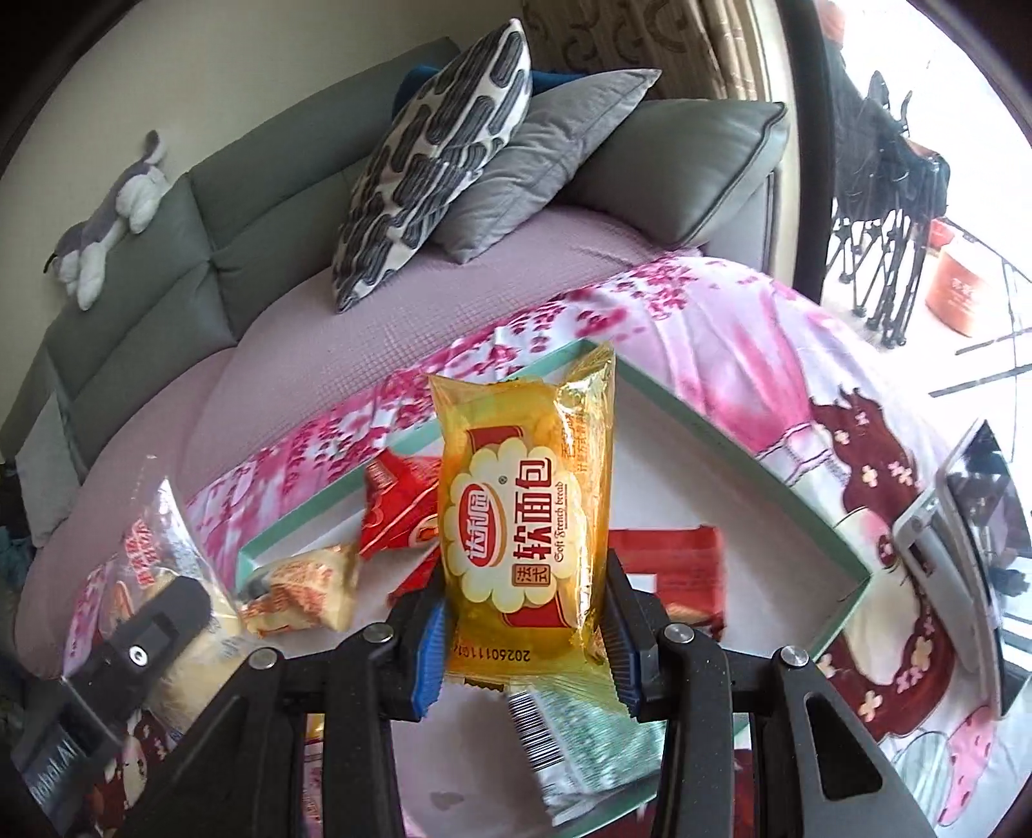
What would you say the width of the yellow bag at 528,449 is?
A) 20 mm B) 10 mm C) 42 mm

C

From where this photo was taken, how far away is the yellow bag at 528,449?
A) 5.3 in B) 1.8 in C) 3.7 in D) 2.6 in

C

